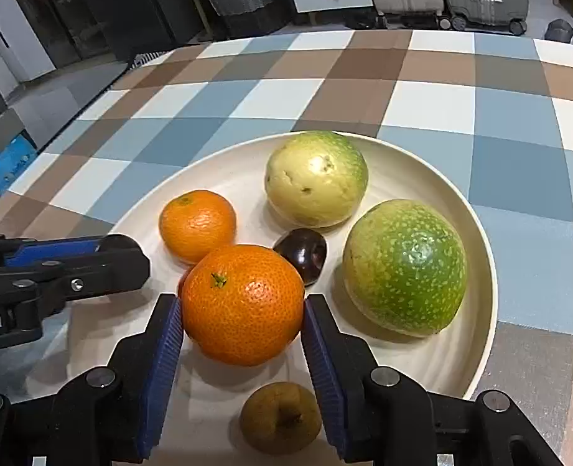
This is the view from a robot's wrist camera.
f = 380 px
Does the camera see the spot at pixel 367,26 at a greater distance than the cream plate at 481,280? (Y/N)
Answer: Y
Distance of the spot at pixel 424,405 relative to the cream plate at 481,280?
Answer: Close to 8.5 centimeters.
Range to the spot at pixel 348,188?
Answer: 17.4 centimeters, roughly.
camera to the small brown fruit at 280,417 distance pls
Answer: I'd estimate 11.9 centimeters.
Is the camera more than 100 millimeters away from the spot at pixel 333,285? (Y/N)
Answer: Y
